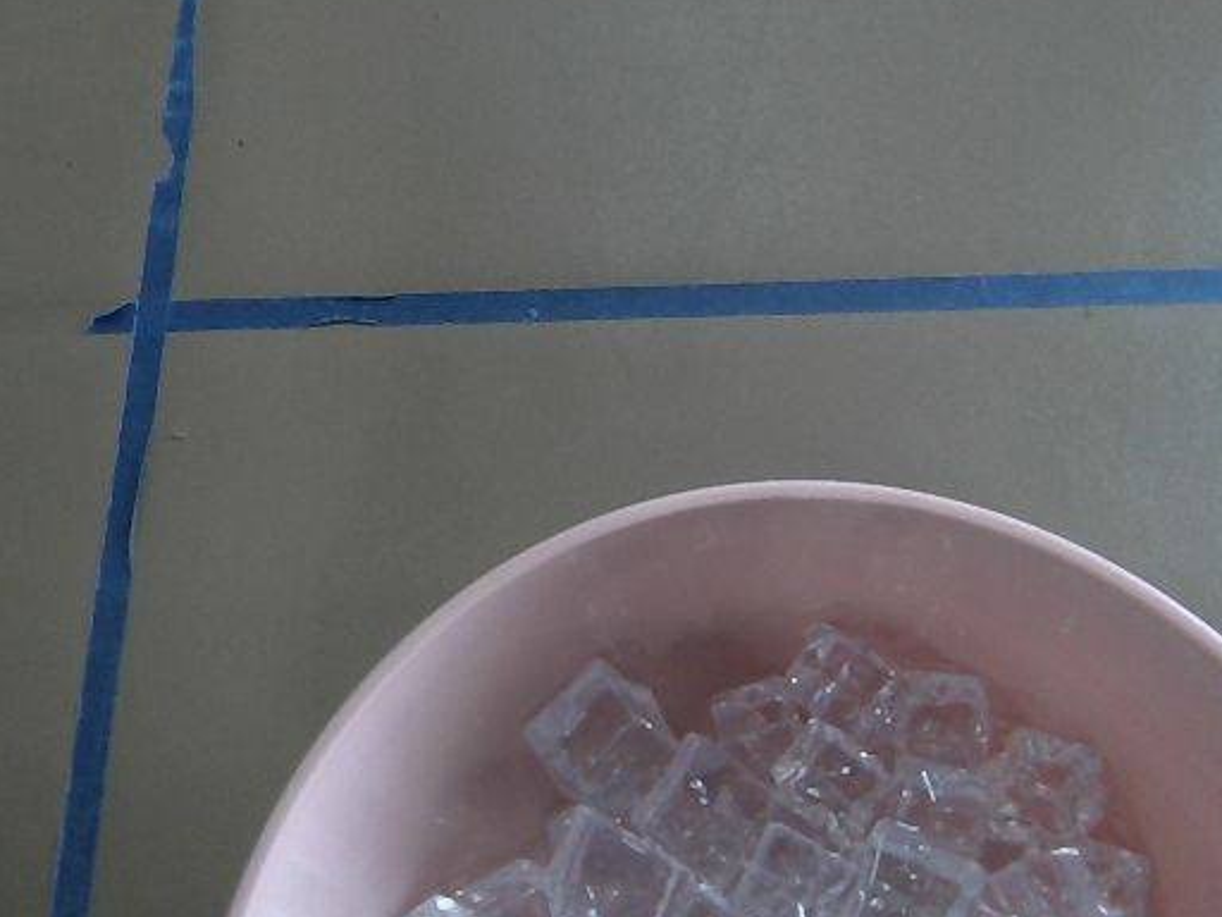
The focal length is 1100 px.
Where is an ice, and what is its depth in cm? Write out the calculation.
Location: (605, 746)
Opposite edges: (559, 694), (650, 785)
Apparent span = √((650 - 559)² + (785 - 694)²) = 129 px
Real span ≈ 2.8 cm
Depth = focal length × real span / apparent span = 1100 × 2.8 / 129 = 23.9 cm
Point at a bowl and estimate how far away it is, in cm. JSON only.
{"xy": [695, 591], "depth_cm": 22.8}
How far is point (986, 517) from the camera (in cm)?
19.5
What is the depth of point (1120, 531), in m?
0.290
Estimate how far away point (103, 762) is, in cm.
29.0
